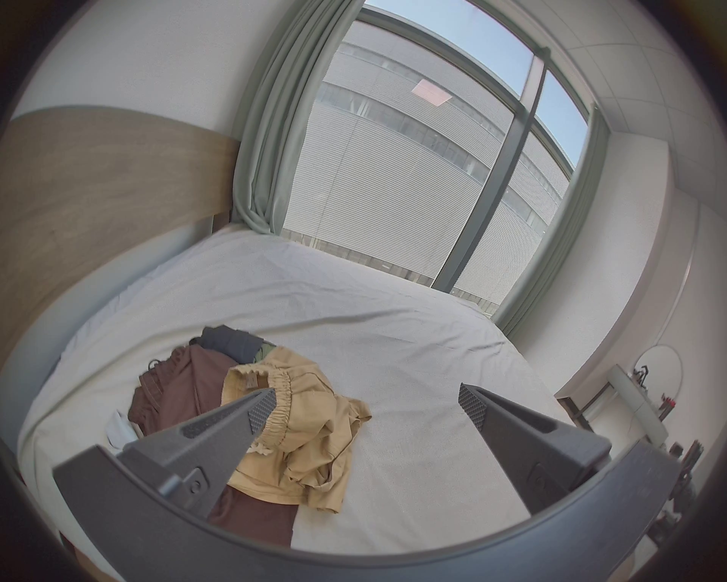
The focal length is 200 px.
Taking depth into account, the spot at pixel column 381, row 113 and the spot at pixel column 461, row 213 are 900 mm apart.
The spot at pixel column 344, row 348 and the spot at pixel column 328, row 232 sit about 924 mm from each other.
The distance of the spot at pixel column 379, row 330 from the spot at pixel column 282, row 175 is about 938 mm.
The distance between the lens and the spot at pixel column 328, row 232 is 1277 mm.
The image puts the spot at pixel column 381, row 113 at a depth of 952 mm.
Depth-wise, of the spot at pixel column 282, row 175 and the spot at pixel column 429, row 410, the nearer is the spot at pixel column 429, row 410.
